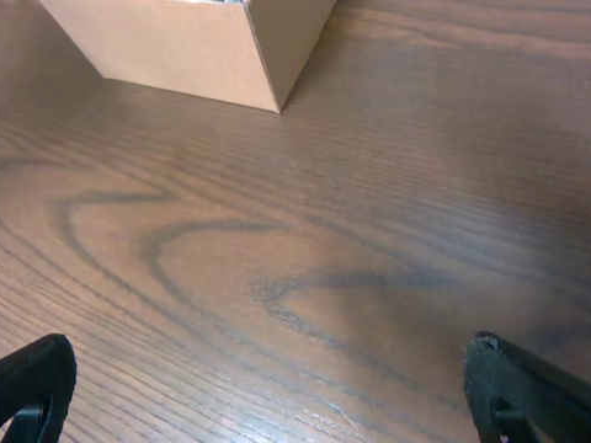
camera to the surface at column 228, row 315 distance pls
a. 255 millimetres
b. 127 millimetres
a
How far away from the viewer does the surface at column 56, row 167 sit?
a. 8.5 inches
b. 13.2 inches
b
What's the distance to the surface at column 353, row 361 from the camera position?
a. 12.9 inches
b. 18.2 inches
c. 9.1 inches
c
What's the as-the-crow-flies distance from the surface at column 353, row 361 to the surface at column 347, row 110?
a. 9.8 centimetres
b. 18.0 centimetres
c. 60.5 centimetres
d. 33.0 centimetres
b
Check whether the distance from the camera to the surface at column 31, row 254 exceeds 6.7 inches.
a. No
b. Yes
b
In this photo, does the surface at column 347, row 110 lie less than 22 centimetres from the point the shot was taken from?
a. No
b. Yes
a
